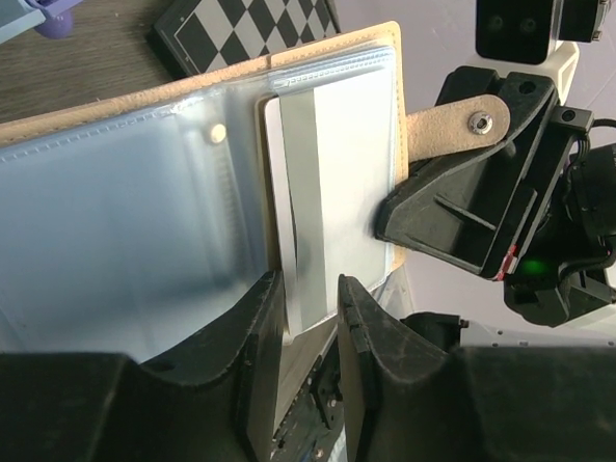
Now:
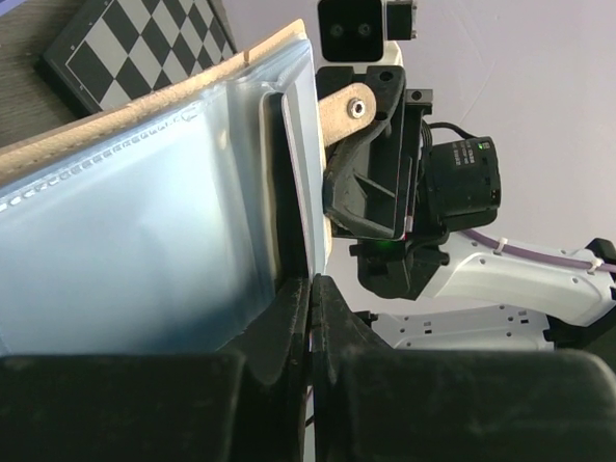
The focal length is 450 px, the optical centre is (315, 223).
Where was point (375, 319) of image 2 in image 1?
[465, 326]
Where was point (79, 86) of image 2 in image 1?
[185, 57]
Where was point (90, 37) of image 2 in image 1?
[199, 10]
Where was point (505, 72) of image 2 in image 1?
out of view
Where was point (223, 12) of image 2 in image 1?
out of view
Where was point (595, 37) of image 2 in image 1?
out of view
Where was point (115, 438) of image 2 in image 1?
on the gripper
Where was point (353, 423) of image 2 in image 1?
on the gripper
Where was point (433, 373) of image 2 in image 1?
on the gripper
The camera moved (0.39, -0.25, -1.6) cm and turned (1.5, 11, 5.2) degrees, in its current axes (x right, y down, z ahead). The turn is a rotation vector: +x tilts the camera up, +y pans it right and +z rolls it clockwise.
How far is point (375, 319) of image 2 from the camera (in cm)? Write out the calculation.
Same point in image 1: (465, 326)
Lens distortion: small
Without the rotation = (465, 326) rotated by (-1.5, -11, -5.2) degrees = (383, 324)
Shift in x = 383 − 375 = 8 px, too small to triangulate
Estimated depth ≈ 57.6 cm
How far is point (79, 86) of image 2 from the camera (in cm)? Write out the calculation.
Same point in image 1: (185, 57)
Lens distortion: small
Without the rotation = (185, 57) rotated by (-1.5, -11, -5.2) degrees = (71, 75)
Shift in y = 75 − 86 = -11 px
Pixels from centre = 75 − 223 = -148 px
Depth = (focal length × move down − pixels from centre × move ahead) / shift = (450 × (-0.25) − (-148) × (-1.6)) / (-11) = (-112.5 − 236.8) / (-11) = -349.3 / (-11) = 31.8 cm
